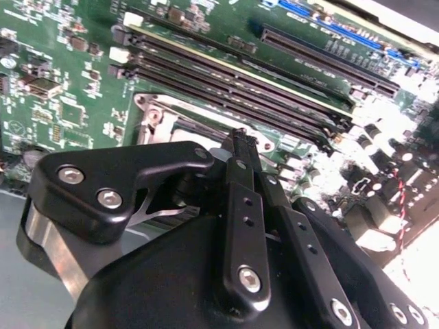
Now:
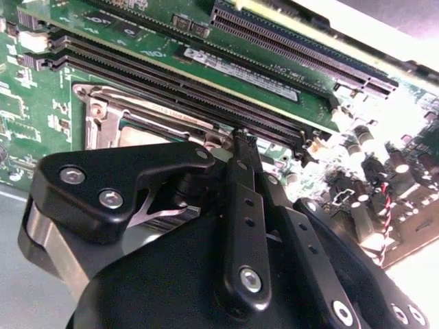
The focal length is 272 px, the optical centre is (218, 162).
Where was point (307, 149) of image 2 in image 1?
[331, 141]
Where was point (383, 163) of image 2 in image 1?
[390, 156]
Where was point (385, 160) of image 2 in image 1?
[392, 153]
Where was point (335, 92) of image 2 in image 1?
[350, 95]
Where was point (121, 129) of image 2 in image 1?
[172, 133]
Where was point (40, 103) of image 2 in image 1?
[100, 111]
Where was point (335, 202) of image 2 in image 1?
[353, 192]
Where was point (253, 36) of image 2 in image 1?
[293, 50]
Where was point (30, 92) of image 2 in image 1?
[94, 102]
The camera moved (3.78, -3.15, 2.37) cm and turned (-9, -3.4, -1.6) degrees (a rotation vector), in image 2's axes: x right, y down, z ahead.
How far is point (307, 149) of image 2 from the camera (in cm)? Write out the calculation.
In image 1: (331, 141)
Lens distortion: small
With the camera's turn undone = (331, 141) rotated by (9, 3.4, 1.6) degrees = (355, 100)
Parallax in y = 100 - 149 = -49 px
Pixels from centre = 100 - 162 = -62 px
Depth = (focal length × move down - pixels from centre × move ahead) / parallax = (272 × (-3.15) - (-62) × 2.37) / (-49) = (-856.8 - (-146.94)) / (-49) = -709.86 / (-49) = 14.5 cm
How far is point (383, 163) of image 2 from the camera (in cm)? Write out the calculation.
In image 1: (390, 156)
Lens distortion: small
With the camera's turn undone = (390, 156) rotated by (9, 3.4, 1.6) degrees = (417, 117)
Parallax in y = 117 - 163 = -46 px
Pixels from centre = 117 - 162 = -45 px
Depth = (focal length × move down - pixels from centre × move ahead) / parallax = (272 × (-3.15) - (-45) × 2.37) / (-46) = (-856.8 - (-106.65)) / (-46) = -750.15 / (-46) = 16.3 cm
